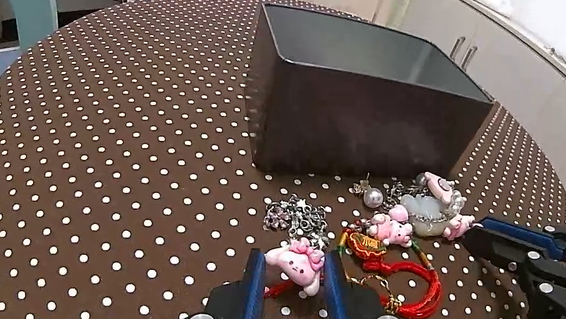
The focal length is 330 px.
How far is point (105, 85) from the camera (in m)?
0.212
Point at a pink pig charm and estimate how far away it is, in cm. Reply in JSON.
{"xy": [393, 229], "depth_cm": 16.9}
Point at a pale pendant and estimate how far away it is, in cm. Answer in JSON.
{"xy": [426, 215], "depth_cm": 18.5}
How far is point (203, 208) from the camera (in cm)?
16.1
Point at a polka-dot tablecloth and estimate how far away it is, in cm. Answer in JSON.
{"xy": [102, 153], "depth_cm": 16.8}
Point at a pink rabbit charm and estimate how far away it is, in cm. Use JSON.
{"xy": [299, 269], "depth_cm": 11.3}
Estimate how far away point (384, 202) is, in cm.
19.5
